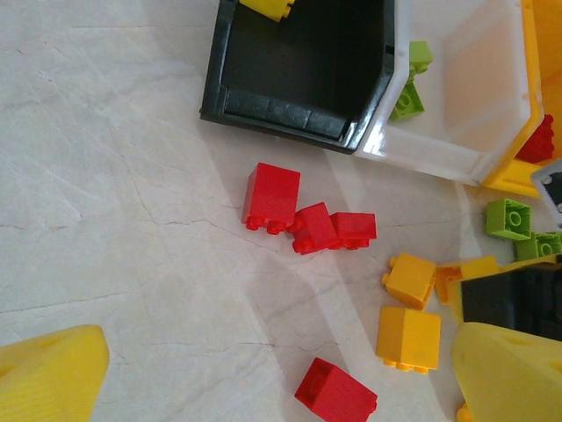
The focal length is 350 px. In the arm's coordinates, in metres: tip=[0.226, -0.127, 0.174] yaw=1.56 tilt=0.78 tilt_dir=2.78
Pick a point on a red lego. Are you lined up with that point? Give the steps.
Red lego: pixel (336, 397)
Spot straight below the gripper: (204, 320)
Gap right in the picture ≈ 0.084 m
Gap up in the picture ≈ -0.048 m
Picture right, in the arm's axes = (cos(yaw), sin(yaw)) = (cos(1.56), sin(1.56)) = (0.011, 1.000)
Picture up, in the arm's axes = (-sin(yaw), cos(yaw)) = (-1.000, 0.011)
Move = gap right × picture right + gap up × picture up = 0.084 × (0.011, 1.000) + (-0.048) × (-1.000, 0.011) = (0.049, 0.083) m
Target = tip + move = (0.226, -0.127) + (0.049, 0.083) = (0.275, -0.044) m
Distance to move = √(0.049² + 0.083²) = 0.096 m
Lined up (within 0.02 m)? 0.096 ≥ 0.02, so no
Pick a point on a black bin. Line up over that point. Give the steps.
Black bin: pixel (305, 78)
Spot straight below the gripper: (204, 320)
Gap right in the picture ≈ 0.076 m
Gap up in the picture ≈ 0.202 m
Picture right, in the arm's axes = (cos(yaw), sin(yaw)) = (cos(1.56), sin(1.56)) = (0.011, 1.000)
Picture up, in the arm's axes = (-sin(yaw), cos(yaw)) = (-1.000, 0.011)
Move = gap right × picture right + gap up × picture up = 0.076 × (0.011, 1.000) + 0.202 × (-1.000, 0.011) = (-0.201, 0.078) m
Target = tip + move = (0.226, -0.127) + (-0.201, 0.078) = (0.025, -0.049) m
Distance to move = √((-0.201)² + 0.078²) = 0.216 m
Already lined up (within 0.02 m)? 0.216 ≥ 0.02, so no
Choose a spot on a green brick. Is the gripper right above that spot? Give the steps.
Green brick: pixel (507, 215)
Spot straight below the gripper: (204, 320)
Gap right in the picture ≈ 0.264 m
Gap up in the picture ≈ 0.087 m
Picture right, in the arm's axes = (cos(yaw), sin(yaw)) = (cos(1.56), sin(1.56)) = (0.011, 1.000)
Picture up, in the arm's axes = (-sin(yaw), cos(yaw)) = (-1.000, 0.011)
Move = gap right × picture right + gap up × picture up = 0.264 × (0.011, 1.000) + 0.087 × (-1.000, 0.011) = (-0.084, 0.265) m
Target = tip + move = (0.226, -0.127) + (-0.084, 0.265) = (0.142, 0.138) m
Distance to move = √((-0.084)² + 0.265²) = 0.278 m
Lined up (within 0.02 m)? 0.278 ≥ 0.02, so no
